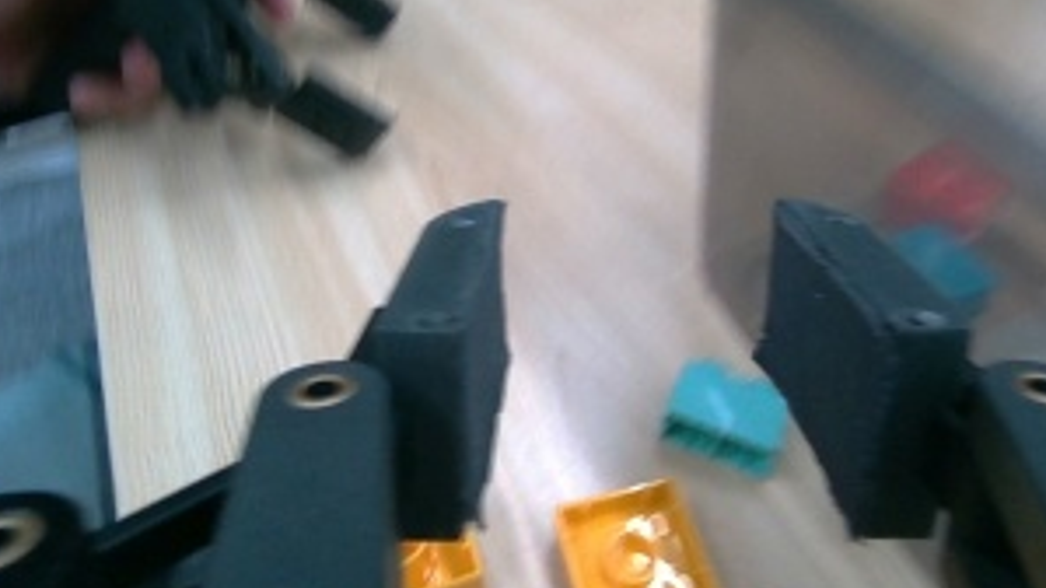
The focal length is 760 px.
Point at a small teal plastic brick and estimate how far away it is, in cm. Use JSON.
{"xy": [729, 411], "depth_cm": 20.6}
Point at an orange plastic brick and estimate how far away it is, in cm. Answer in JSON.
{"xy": [641, 575], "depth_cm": 17.8}
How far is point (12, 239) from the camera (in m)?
1.157
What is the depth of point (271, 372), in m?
0.231
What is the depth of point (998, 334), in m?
0.136
